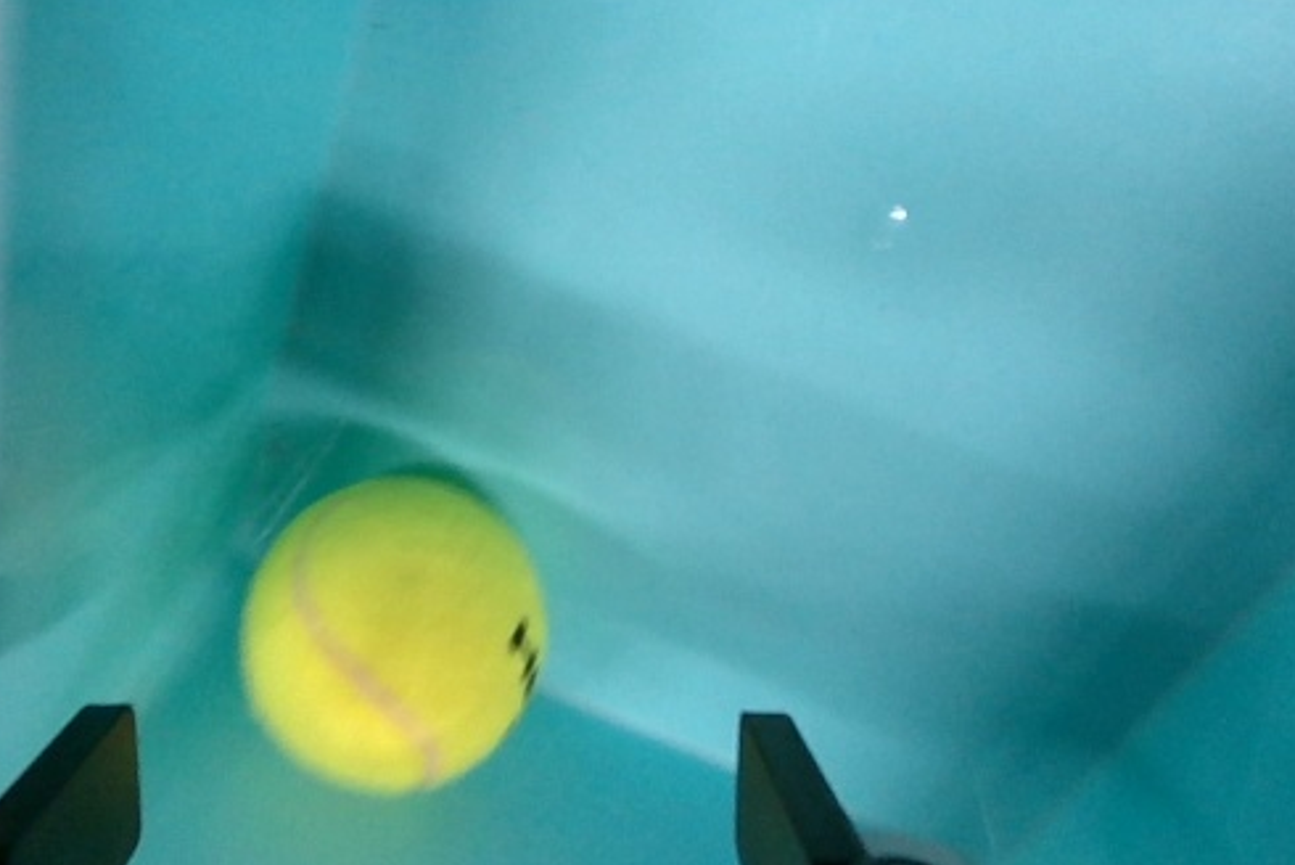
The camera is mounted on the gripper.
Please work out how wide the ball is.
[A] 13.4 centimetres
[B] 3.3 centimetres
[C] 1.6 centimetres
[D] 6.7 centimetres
[D] 6.7 centimetres
